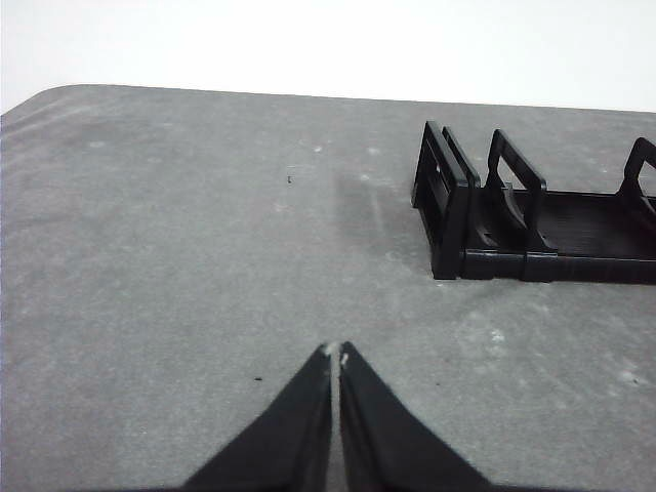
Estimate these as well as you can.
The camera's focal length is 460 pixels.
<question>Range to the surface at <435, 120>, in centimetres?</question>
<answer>Somewhere near 64.0cm.</answer>
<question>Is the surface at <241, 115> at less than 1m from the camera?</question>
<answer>Yes</answer>
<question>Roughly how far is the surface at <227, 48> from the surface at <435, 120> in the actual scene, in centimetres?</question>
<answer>Around 31.2cm, point to point.</answer>
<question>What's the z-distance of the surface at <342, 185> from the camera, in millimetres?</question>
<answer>Approximately 462mm.</answer>
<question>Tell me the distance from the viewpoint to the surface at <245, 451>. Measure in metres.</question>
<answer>The surface at <245, 451> sits about 0.075m away.</answer>
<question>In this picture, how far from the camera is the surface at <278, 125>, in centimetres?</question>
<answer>I'd estimate 58.7cm.</answer>
